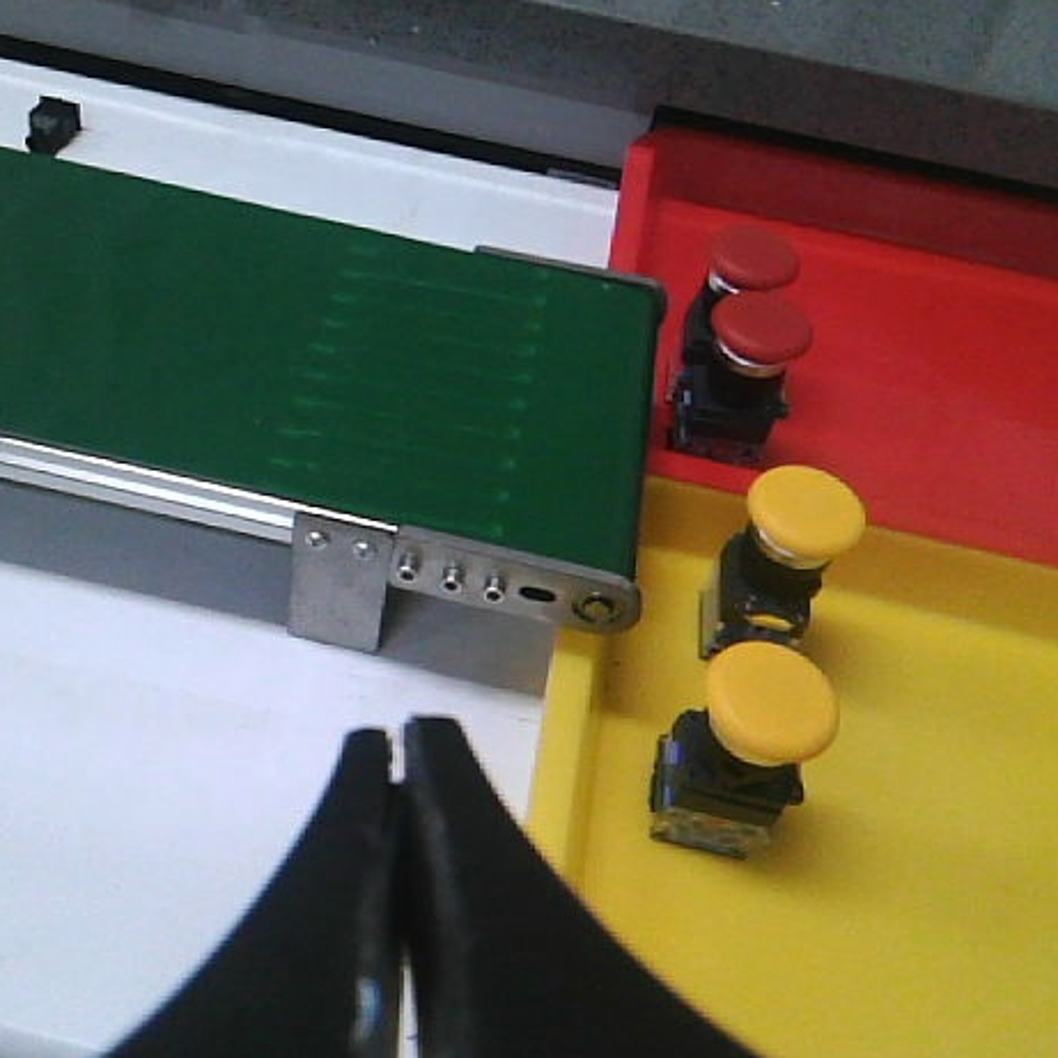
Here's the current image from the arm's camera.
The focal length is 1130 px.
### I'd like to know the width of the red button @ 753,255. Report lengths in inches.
1.4 inches

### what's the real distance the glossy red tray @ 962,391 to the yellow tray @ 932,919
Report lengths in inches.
10.5 inches

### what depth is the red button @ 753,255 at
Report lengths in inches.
18.0 inches

